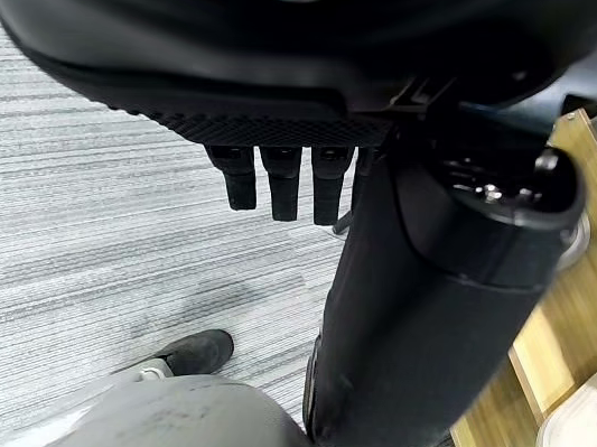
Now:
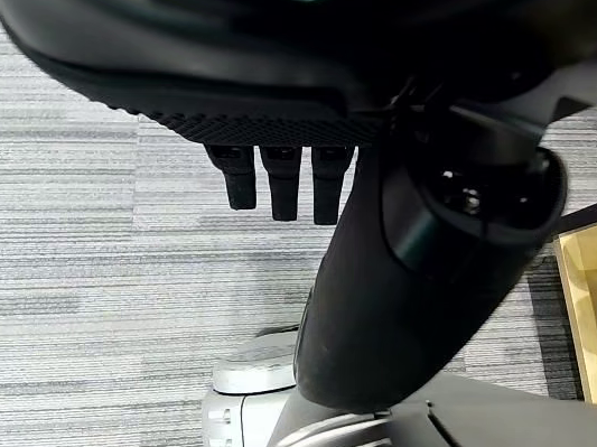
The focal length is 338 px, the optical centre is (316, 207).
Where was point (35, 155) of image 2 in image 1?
out of view
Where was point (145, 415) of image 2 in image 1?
out of view
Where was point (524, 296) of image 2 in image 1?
hidden
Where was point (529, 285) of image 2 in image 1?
hidden
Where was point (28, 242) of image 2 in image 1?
out of view
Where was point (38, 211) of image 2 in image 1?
out of view
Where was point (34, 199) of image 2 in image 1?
out of view
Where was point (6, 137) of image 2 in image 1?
out of view
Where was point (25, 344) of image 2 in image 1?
out of view
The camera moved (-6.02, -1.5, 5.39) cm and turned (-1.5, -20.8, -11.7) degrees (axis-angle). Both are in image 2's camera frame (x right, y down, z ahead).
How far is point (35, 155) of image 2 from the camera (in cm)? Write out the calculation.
Match in image 1: out of view, so can't triangulate
Estimated depth ≈ 48.9 cm
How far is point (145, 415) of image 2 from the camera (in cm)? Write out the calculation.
Match in image 1: out of view, so can't triangulate
Estimated depth ≈ 44.4 cm
